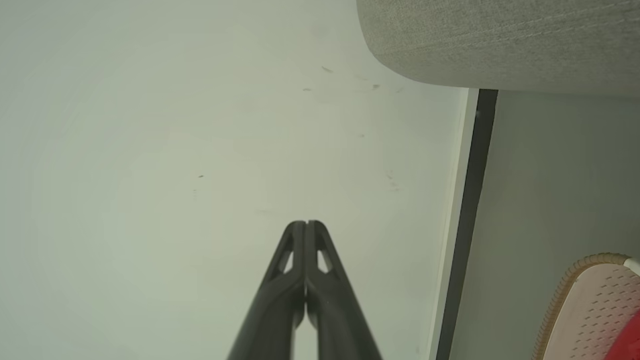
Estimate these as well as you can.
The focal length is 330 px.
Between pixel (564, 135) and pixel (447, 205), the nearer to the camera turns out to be pixel (564, 135).
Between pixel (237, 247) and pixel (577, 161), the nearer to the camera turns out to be pixel (577, 161).
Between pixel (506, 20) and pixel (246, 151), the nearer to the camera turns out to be pixel (506, 20).
